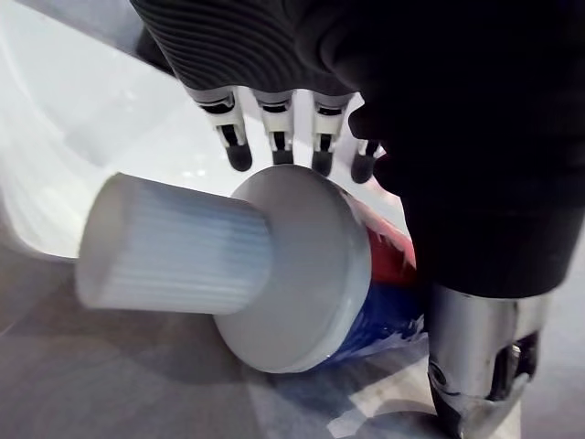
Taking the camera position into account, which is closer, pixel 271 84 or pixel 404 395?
pixel 271 84

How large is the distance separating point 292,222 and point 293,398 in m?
0.056

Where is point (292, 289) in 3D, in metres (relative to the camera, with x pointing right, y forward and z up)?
(-0.002, 0.072, -0.016)

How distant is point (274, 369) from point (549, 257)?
0.240 feet

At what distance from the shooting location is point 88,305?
0.061m

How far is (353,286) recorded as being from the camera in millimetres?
67

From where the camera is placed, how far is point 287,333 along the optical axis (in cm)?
7.0

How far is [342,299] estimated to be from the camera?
2.61 inches

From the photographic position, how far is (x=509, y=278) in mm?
68

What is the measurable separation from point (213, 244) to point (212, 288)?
0.036ft

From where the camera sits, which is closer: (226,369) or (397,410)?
(226,369)

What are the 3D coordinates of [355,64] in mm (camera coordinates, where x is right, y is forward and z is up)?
(11, 55, 32)

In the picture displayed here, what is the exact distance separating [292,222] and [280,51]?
42mm

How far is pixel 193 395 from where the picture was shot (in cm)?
7.2

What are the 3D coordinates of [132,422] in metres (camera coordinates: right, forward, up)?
(-0.039, 0.064, -0.046)

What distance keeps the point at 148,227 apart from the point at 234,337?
4.0 cm

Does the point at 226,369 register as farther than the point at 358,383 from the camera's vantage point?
No

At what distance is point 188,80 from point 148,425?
0.094m

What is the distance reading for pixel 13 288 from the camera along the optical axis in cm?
6.8

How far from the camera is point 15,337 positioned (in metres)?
0.061

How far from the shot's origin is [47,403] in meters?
0.059
